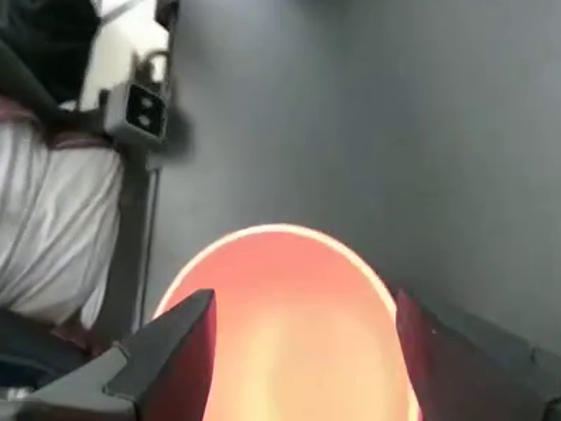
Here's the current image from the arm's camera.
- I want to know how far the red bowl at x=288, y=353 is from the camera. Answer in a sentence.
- The camera is 253 mm from the red bowl at x=288, y=353.
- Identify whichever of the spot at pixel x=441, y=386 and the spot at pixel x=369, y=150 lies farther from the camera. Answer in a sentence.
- My answer is the spot at pixel x=369, y=150.
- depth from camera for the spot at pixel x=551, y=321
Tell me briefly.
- 201 mm, roughly.
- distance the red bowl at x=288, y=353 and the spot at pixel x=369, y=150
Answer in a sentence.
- That's roughly 125 mm.
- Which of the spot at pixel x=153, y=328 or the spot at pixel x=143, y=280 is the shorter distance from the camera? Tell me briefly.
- The spot at pixel x=153, y=328, I think.
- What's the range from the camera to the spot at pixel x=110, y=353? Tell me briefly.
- About 72 mm.
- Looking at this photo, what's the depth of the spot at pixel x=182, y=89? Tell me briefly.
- 379 mm.
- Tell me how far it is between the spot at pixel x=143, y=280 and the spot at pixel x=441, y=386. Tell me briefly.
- 304 mm
